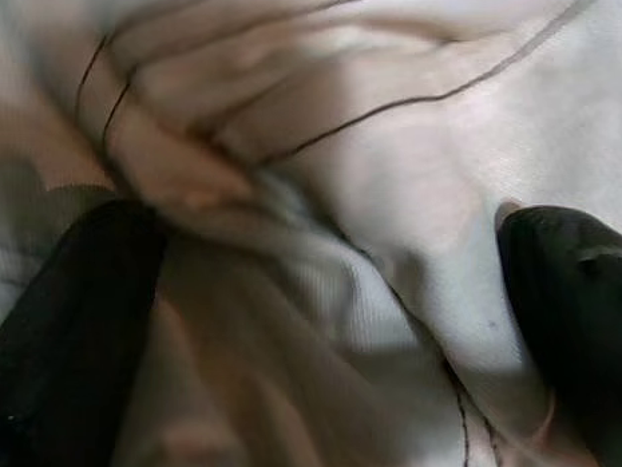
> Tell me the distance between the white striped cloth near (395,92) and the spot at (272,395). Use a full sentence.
As the crow flies, the white striped cloth near (395,92) to the spot at (272,395) is 5.2cm.
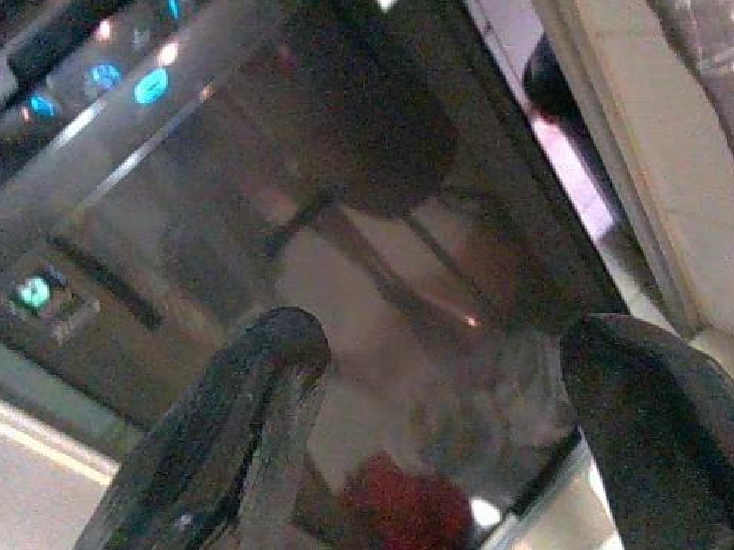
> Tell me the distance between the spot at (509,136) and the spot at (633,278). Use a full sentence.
As the crow flies, the spot at (509,136) to the spot at (633,278) is 36.0cm.
